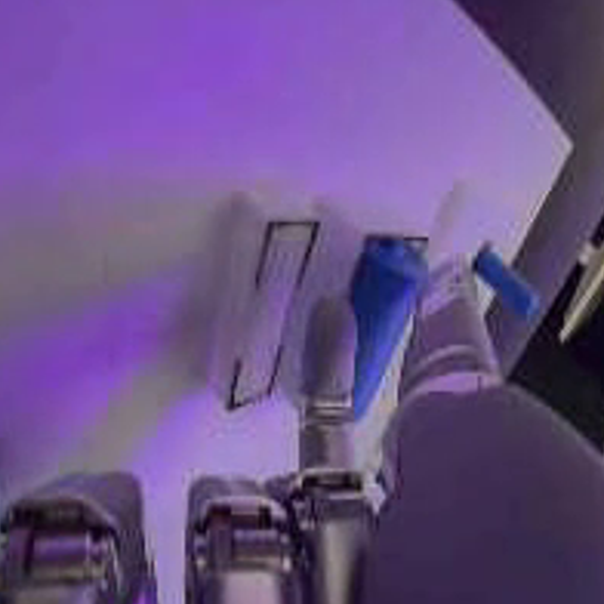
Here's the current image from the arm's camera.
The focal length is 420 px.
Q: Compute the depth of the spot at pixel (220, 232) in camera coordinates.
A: It's roughly 11.7 cm from the lens.
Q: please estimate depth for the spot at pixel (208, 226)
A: About 11.3 cm.
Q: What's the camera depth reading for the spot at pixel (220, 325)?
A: Maybe 13.2 cm.
